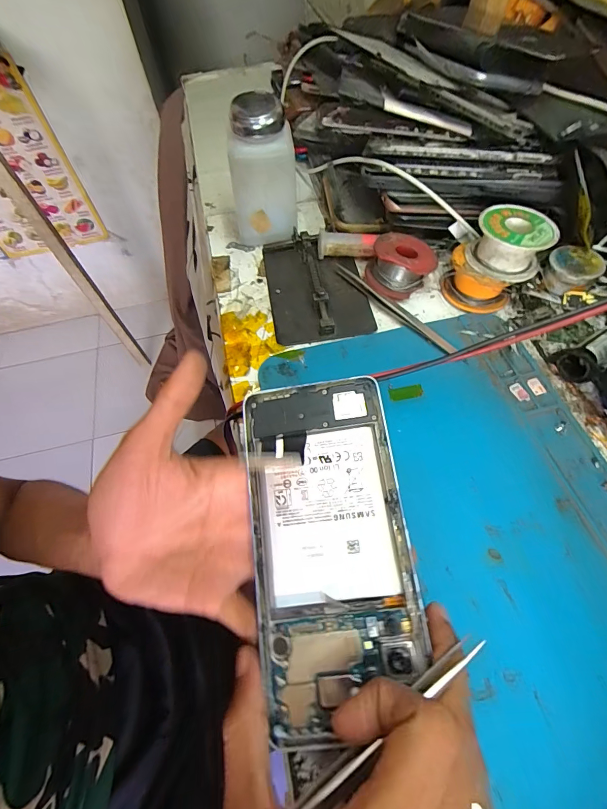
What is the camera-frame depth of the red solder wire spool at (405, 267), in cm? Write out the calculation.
Edge pixels: (415, 237), (385, 297)
Real size parallel to the image plane ≈ 5.5 cm
Size in the image = √((415 - 385)² + (297 - 237)²) = 67 px
Focal length ≈ 370 px
Distance = focal length × real size / size in the image = 370 × 5.5 / 67 = 30.4 cm
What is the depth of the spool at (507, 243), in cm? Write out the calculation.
Edge pixels: (480, 213), (555, 245)
Real size parallel to the image plane ≈ 6.1 cm
Size in the image = √((555 - 480)² + (245 - 213)²) = 82 px
Distance = focal length × real size / size in the image = 370 × 6.1 / 82 = 27.5 cm
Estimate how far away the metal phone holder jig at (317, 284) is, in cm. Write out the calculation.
Edge pixels: (304, 231), (323, 341)
Real size parallel to the image plane ≈ 9.3 cm
Size in the image = √((323 - 304)² + (341 - 231)²) = 112 px
Distance = focal length × real size / size in the image = 370 × 9.3 / 112 = 30.7 cm
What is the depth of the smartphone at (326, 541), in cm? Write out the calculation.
Edge pixels: (286, 388), (334, 742)
Real size parallel to the image plane ≈ 16.9 cm
Size in the image = √((334 - 286)² + (742 - 388)²) = 357 px
Distance = focal length × real size / size in the image = 370 × 16.9 / 357 = 17.5 cm
